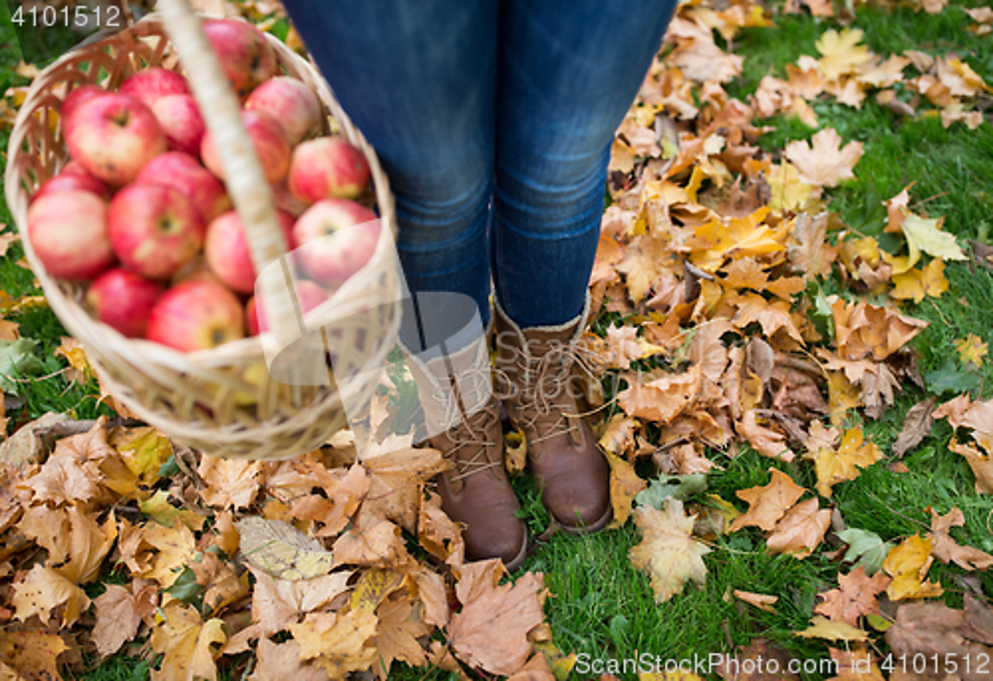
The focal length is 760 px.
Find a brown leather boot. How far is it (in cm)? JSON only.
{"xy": [471, 453], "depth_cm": 86.9}
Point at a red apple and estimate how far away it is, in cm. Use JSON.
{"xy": [114, 137], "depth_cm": 56.1}
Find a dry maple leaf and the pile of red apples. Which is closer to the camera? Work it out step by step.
Dry maple leaf: pixel (668, 548), depth ≈ 82.5 cm
Pile of red apples: pixel (183, 199), depth ≈ 55.0 cm
Compare the depths: 55.0 < 82.5
Closer to the camera: pile of red apples
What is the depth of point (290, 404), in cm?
54.4
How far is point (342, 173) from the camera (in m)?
0.548
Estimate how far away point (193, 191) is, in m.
0.557
